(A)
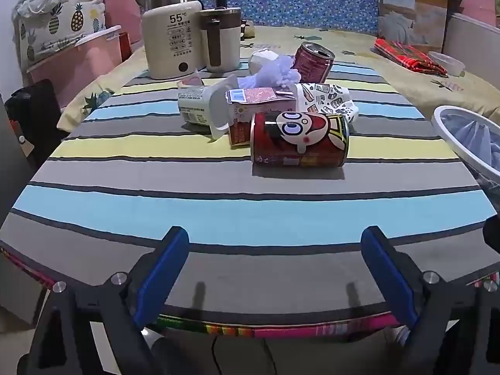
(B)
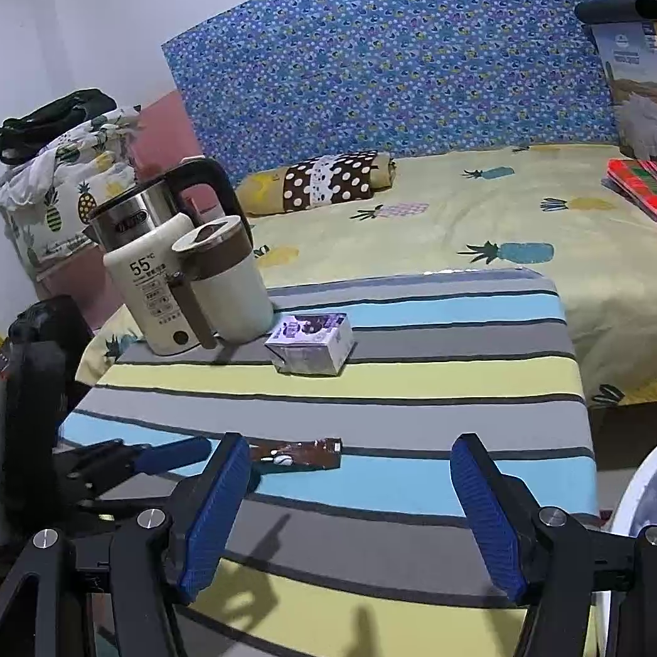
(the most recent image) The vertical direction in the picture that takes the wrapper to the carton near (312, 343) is up.
